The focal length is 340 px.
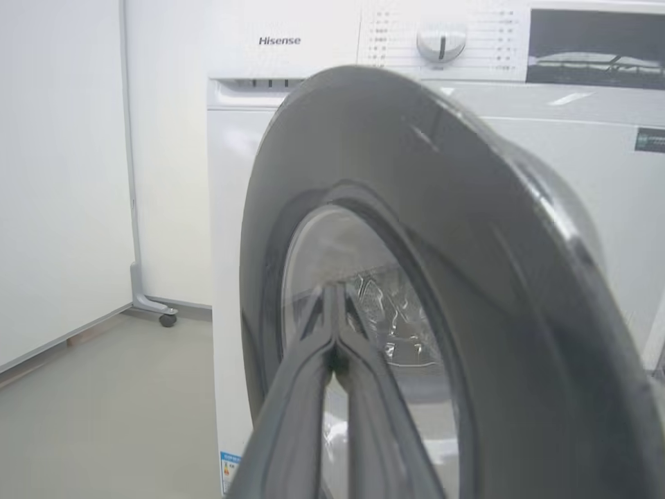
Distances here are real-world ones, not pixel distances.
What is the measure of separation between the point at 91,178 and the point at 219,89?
88.0 cm

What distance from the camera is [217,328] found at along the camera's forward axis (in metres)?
0.530

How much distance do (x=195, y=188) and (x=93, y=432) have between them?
0.762 m

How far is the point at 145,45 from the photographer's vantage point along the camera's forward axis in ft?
3.565

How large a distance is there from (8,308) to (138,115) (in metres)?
0.706

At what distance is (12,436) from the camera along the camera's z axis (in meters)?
0.750

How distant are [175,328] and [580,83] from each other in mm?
1341

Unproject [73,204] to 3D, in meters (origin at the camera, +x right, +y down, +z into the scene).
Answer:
(-0.787, -0.135, 1.014)

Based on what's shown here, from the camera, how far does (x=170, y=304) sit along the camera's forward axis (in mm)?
1344

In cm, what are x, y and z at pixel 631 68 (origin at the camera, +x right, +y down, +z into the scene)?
(31.6, -19.2, 34.5)

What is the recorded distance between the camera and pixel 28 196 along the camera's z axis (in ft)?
2.889

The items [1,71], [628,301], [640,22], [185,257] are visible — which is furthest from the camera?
[185,257]

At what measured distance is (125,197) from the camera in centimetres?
120.2

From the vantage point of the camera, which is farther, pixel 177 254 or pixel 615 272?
pixel 177 254

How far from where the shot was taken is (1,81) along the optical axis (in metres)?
0.772

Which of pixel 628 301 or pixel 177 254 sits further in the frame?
pixel 177 254

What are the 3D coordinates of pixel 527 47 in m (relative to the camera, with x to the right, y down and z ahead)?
(0.212, -0.220, 0.361)

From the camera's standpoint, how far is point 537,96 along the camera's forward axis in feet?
1.207

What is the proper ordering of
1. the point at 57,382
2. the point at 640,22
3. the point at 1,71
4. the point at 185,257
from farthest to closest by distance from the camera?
the point at 185,257, the point at 57,382, the point at 1,71, the point at 640,22

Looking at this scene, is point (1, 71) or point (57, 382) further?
point (57, 382)

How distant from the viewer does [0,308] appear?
2.790ft

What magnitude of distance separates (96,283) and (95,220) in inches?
8.51

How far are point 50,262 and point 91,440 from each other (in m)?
0.524
